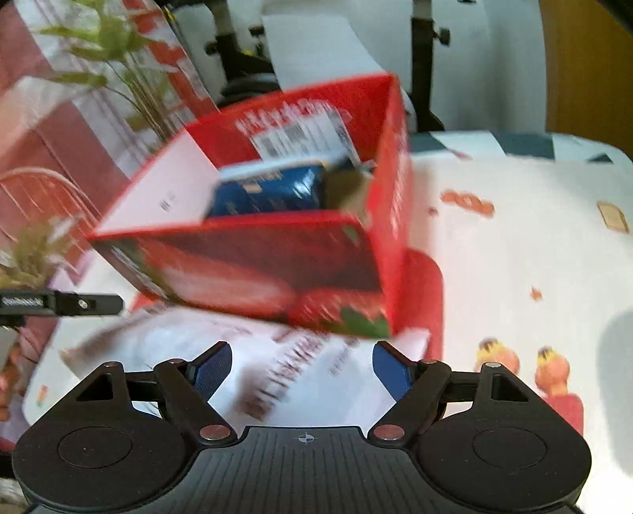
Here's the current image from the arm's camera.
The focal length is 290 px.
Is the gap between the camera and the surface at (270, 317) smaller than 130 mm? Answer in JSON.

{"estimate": false}

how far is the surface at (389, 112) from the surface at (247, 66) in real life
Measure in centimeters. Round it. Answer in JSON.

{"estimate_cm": 83}

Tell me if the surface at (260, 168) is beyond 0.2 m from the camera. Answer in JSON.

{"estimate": true}

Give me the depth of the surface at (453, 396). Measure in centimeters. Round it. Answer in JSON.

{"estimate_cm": 8}

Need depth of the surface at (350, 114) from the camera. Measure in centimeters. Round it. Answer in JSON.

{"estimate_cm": 29}

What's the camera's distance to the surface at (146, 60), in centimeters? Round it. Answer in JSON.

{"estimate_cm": 54}

